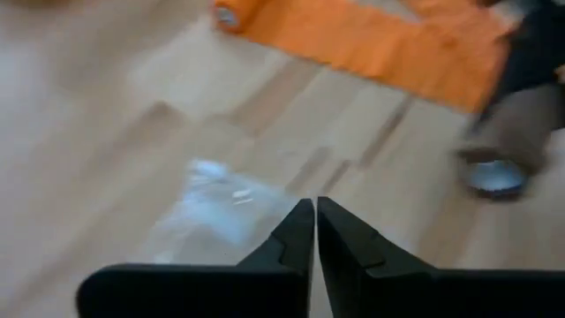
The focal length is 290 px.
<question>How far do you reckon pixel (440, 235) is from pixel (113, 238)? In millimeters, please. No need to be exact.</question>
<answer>237 mm</answer>
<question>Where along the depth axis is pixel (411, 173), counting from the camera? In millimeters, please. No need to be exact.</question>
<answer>235 mm</answer>
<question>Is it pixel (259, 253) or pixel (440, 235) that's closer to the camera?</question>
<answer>Pixel (259, 253)</answer>
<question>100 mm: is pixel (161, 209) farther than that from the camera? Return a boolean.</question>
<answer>True</answer>
